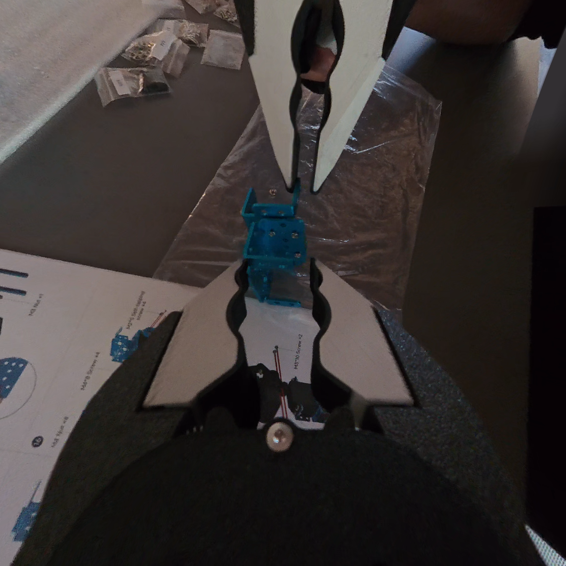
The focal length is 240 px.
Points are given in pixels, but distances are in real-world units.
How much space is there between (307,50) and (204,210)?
12.0 cm

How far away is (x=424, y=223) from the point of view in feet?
0.682

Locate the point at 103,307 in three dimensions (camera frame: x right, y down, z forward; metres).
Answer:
(-0.117, 0.016, 0.155)

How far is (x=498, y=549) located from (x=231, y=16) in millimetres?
424

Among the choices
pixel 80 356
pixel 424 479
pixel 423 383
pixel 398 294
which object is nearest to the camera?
pixel 424 479

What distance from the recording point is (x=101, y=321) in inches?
5.99

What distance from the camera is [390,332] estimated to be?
8.3cm

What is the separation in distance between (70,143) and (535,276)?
1.320 ft

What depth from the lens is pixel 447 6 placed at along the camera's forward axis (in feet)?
0.797

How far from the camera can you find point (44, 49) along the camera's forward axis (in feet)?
0.710

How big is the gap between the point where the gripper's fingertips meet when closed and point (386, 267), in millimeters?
90

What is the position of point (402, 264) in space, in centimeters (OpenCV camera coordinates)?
(9.7, -1.5, 19.2)

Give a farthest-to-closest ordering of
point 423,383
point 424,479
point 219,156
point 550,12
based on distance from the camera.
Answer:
point 550,12 → point 219,156 → point 423,383 → point 424,479

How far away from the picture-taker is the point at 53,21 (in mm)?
229

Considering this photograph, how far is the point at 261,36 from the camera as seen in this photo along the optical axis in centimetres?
11.3

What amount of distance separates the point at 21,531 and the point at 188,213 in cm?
19.4

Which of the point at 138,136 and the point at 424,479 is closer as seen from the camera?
the point at 424,479

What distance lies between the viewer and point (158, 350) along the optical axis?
0.249ft

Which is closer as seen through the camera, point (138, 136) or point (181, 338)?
point (181, 338)

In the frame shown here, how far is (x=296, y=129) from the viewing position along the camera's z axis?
125mm

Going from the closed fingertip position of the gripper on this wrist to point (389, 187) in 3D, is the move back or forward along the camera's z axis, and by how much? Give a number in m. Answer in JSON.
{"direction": "forward", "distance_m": 0.064}

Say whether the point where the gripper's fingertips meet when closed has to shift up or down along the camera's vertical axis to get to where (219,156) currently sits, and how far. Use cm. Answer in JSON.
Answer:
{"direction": "up", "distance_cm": 9.5}

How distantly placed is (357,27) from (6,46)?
31.5 centimetres

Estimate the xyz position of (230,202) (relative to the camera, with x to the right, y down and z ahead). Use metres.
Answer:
(-0.042, -0.065, 0.192)

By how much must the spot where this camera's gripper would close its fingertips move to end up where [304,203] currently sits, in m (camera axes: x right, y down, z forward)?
(0.018, -0.052, 0.047)

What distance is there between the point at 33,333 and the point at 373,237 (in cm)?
24.4

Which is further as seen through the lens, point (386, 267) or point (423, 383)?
point (386, 267)
